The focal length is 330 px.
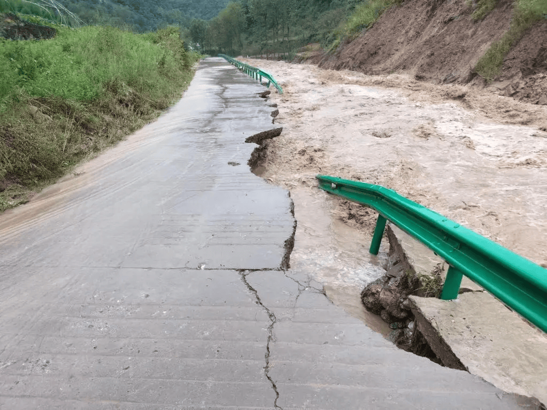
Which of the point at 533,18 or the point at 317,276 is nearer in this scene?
the point at 317,276

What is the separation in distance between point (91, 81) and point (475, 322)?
9.97m

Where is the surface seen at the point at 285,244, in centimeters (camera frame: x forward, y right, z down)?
(340, 13, 41)

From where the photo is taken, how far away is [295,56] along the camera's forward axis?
43.0 meters

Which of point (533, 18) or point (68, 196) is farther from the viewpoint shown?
point (533, 18)

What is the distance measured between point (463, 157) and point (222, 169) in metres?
4.58

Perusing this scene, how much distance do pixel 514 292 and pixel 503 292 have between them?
2.6 inches

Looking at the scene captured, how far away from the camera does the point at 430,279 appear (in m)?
2.70

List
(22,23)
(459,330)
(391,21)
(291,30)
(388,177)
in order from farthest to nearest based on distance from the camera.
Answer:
(291,30)
(391,21)
(22,23)
(388,177)
(459,330)

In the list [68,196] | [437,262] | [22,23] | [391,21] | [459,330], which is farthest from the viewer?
[391,21]

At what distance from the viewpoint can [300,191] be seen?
18.1ft

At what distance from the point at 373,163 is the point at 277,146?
7.58 ft

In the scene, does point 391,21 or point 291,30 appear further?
point 291,30

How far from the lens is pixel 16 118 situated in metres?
5.85

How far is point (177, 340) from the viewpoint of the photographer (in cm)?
218

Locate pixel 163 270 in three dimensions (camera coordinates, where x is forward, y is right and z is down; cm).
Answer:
(296, -99, 59)

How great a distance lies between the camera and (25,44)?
9430mm

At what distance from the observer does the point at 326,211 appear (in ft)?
16.1

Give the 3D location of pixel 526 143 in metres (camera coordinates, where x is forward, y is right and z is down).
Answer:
(6.56, 5.03, -1.22)

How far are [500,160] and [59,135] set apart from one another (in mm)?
8142

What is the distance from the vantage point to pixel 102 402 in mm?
1782

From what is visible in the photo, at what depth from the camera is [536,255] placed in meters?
3.60

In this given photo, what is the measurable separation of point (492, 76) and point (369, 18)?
14801mm
